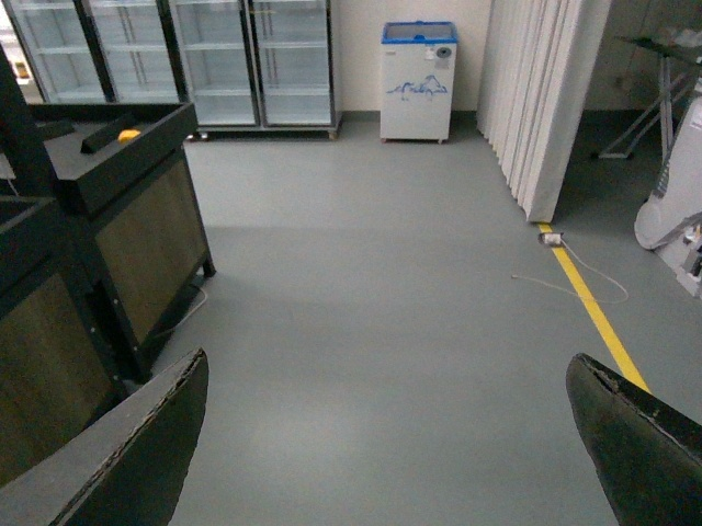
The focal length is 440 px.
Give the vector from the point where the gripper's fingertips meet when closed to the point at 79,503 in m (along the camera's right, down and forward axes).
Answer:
(-0.045, 0.010, -0.041)

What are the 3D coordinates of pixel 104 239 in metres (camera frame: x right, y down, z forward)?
(-0.617, -0.073, 1.086)

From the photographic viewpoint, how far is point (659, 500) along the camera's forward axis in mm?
74

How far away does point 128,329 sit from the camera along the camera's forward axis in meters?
1.180

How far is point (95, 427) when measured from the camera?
71 mm

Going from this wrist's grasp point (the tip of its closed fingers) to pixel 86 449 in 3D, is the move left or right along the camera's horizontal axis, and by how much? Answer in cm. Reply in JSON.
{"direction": "left", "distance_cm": 5.0}

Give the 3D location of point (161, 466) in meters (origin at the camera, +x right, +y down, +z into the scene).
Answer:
(-0.035, 0.036, 0.079)

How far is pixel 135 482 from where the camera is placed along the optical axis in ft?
0.235

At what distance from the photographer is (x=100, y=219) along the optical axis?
1071 millimetres

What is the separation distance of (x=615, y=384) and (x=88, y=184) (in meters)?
1.142

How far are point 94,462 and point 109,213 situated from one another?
1202mm

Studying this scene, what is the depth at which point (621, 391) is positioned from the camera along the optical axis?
8.3 centimetres

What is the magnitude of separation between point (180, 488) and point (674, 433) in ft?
0.300

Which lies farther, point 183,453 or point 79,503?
point 183,453

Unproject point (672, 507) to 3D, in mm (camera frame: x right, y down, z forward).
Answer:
(53, 40, 72)

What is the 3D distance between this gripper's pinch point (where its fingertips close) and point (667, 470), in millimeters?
54

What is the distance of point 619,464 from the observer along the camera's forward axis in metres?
0.083

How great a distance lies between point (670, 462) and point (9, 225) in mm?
1035

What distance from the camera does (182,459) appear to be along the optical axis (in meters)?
0.086

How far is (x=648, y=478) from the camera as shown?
0.250 feet

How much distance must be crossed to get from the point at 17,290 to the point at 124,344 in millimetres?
371
